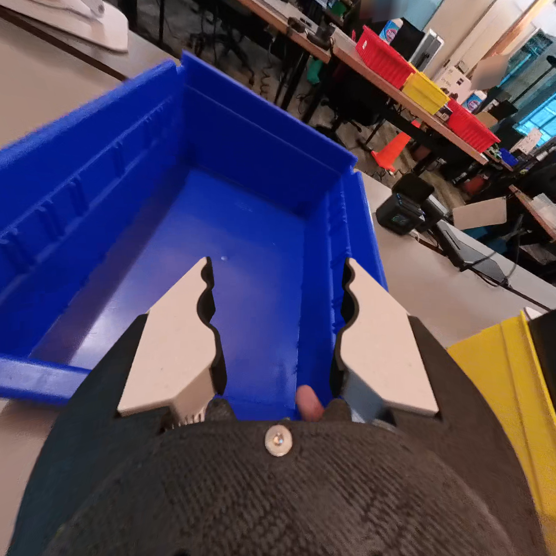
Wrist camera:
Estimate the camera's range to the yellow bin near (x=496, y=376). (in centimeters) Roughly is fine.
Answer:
26 cm.
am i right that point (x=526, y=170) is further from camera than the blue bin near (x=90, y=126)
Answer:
Yes.
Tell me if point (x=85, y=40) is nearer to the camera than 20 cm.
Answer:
No.
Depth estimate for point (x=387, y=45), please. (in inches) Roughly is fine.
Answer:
51 in.
